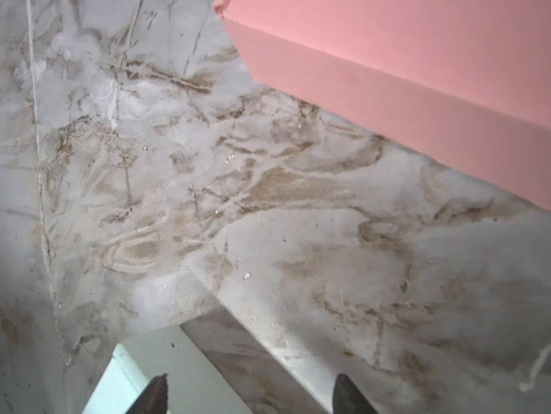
The Euclidean distance from the gripper fingertips to the pink box at pixel [508, 74] is 111 millimeters.
